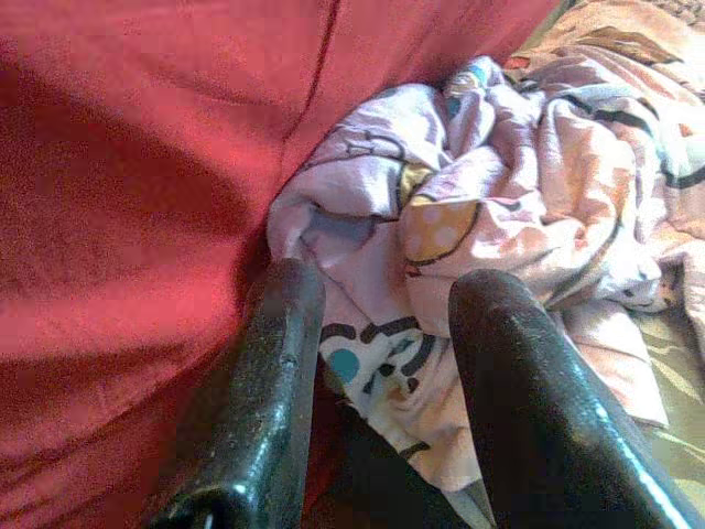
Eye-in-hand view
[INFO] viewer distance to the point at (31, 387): 17.4 cm
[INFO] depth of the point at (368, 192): 32.0 cm
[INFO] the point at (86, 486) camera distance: 26.2 cm
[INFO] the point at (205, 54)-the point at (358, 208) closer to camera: the point at (205, 54)
